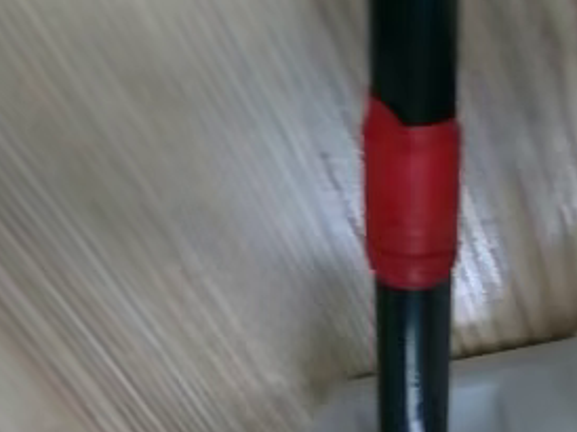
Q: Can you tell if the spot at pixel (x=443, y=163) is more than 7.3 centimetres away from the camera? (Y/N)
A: Y.
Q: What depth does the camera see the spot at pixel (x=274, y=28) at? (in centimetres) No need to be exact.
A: ~13 centimetres.
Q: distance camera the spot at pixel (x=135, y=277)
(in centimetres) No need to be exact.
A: ~17 centimetres.
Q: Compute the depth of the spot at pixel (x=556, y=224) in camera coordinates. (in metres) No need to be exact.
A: ~0.15 metres.
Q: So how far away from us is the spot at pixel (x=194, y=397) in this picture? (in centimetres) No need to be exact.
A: ~19 centimetres.
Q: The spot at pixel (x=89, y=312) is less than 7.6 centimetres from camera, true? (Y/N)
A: N.
